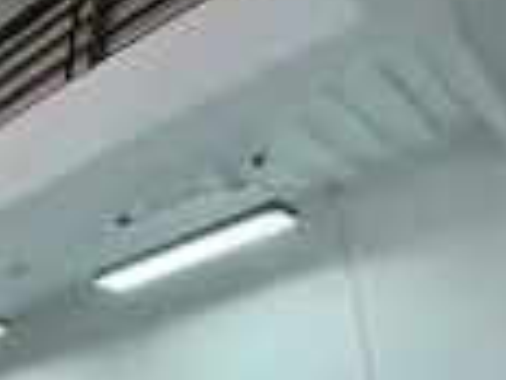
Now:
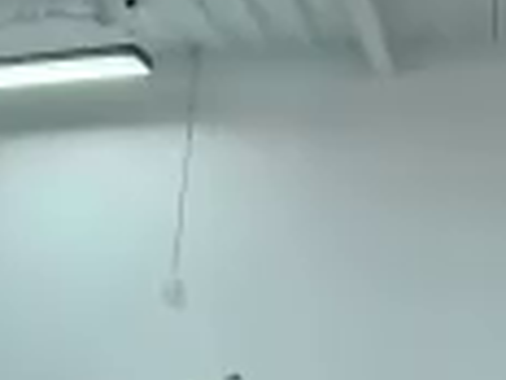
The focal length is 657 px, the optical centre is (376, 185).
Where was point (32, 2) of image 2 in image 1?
[166, 187]
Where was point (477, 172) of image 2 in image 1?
out of view
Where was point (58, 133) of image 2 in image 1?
[224, 303]
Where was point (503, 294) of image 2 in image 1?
out of view
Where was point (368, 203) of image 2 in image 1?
out of view
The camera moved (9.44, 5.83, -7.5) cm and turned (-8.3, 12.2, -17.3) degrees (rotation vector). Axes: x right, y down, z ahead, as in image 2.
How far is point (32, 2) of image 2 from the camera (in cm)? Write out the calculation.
Match in image 1: (166, 187)
Lens distortion: too large to triangulate
Depth by eye: about 290.9 cm
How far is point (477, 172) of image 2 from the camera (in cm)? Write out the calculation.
Match in image 1: out of view, so can't triangulate
Depth by eye: about 300.1 cm
